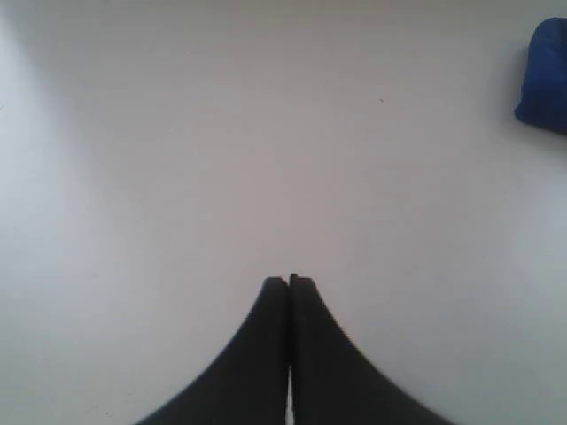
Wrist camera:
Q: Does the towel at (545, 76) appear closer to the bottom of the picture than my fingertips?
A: no
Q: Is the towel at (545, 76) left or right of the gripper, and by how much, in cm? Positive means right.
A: 20.4
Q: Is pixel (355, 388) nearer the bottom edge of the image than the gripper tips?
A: yes
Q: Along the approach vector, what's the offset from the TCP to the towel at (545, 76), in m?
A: 0.254
